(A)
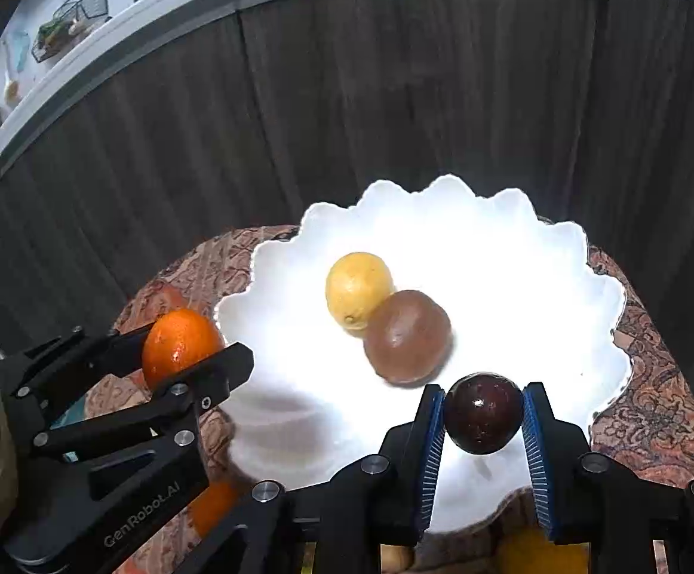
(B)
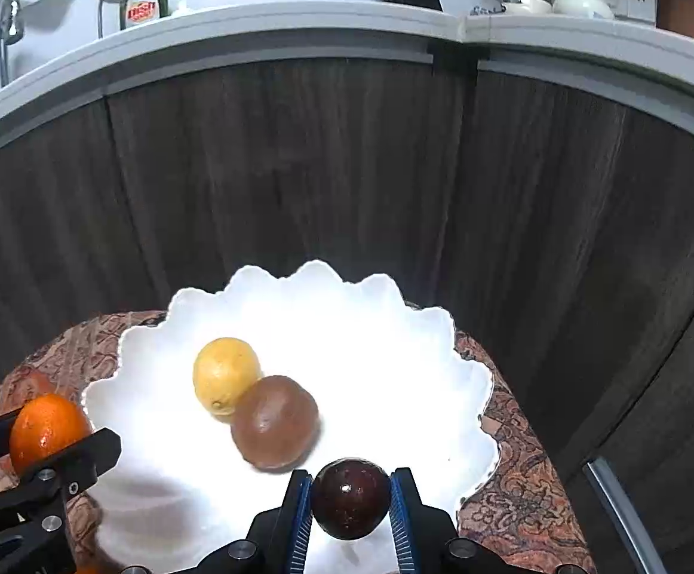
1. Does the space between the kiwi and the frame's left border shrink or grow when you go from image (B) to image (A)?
grow
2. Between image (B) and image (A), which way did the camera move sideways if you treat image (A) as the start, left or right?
right
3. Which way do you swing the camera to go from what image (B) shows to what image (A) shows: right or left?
left
